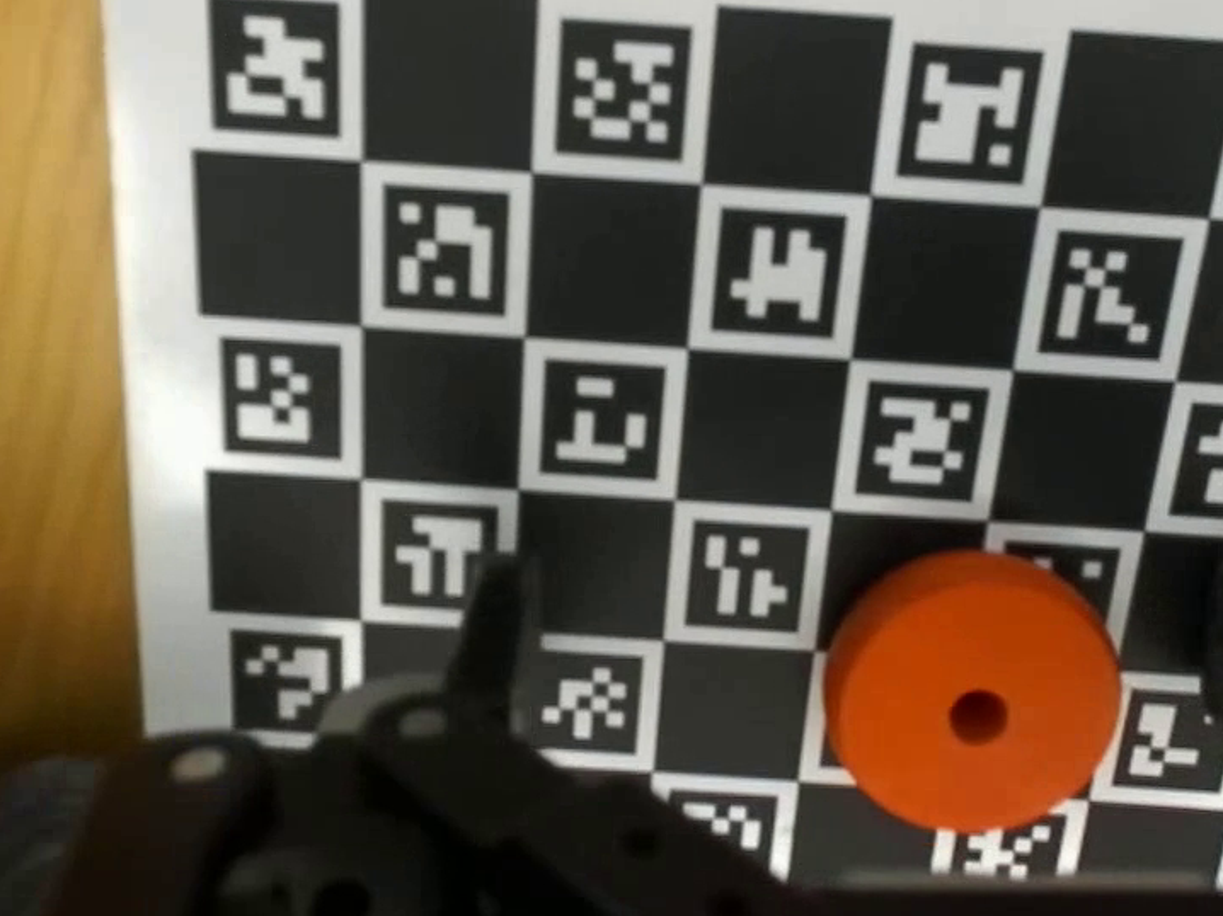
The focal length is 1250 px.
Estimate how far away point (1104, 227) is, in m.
0.147
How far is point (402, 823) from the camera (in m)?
0.108
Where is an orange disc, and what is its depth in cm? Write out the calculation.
Position in the image: (975, 681)
Edge pixels: (825, 692), (1119, 692)
Apparent span = 1119 - 825 = 294 px
True span: about 3.6 cm
Depth = focal length * true span / apparent span = 1250 * 3.6 / 294 = 15.3 cm
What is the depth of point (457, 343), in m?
0.152
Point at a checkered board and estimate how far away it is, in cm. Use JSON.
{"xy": [726, 256], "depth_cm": 14.9}
